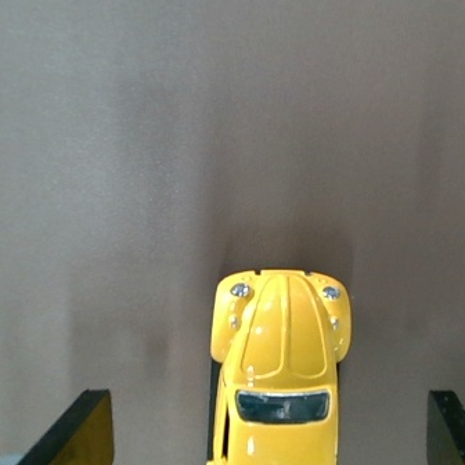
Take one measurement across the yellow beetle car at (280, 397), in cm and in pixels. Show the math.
True size ≈ 4.4 cm
Edges: (213, 395), (337, 400)
Apparent size = √((337 - 213)² + (400 - 395)²) = 124 px
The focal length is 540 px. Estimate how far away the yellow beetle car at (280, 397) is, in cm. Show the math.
Distance from the camera = focal length × true size / apparent size = 540 × 4.4 / 124 = 19.2 cm
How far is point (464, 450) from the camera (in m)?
0.117
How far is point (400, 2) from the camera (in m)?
0.196
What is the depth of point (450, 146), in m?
0.204
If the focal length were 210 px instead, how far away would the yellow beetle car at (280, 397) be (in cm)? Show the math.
Distance from the camera = focal length × true size / apparent size = 210 × 4.4 / 124 = 7.5 cm
